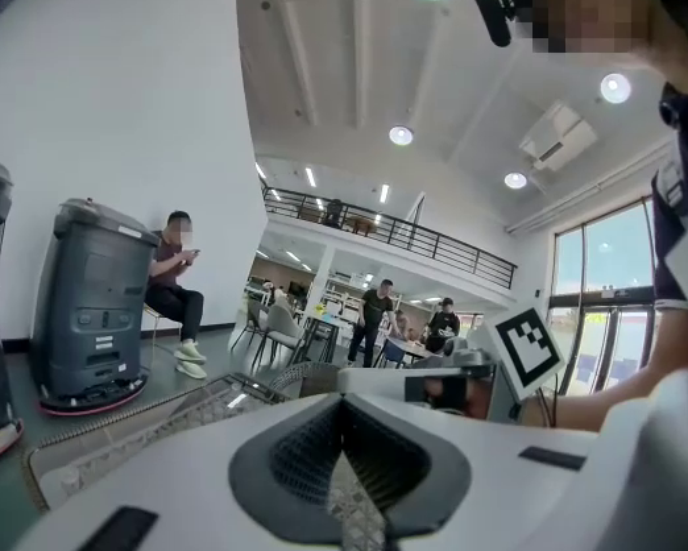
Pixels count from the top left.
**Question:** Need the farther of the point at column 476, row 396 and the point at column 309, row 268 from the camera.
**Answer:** The point at column 309, row 268

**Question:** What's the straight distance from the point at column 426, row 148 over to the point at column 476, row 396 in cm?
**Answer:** About 660 centimetres

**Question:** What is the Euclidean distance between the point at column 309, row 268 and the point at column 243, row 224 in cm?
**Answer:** About 458 centimetres

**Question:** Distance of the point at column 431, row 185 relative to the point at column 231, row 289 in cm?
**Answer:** About 555 centimetres

